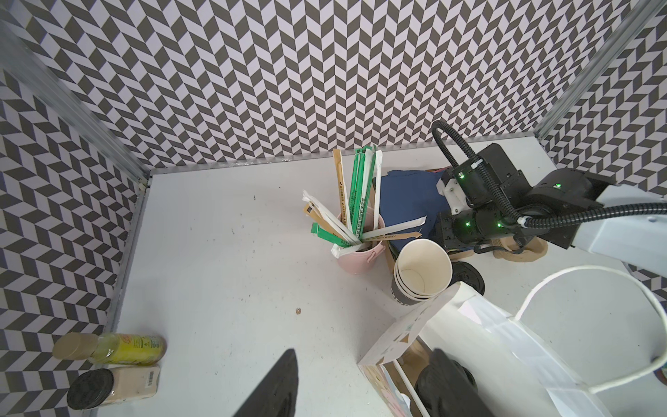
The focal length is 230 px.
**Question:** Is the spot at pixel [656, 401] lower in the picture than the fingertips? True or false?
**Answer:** True.

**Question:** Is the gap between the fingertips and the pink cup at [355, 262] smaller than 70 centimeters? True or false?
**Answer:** True.

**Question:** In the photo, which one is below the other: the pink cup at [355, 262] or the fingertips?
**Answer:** The fingertips.

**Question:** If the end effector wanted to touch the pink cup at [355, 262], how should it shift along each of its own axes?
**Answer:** Right: 0.7 centimeters, down: 18.0 centimeters, forward: 31.0 centimeters.

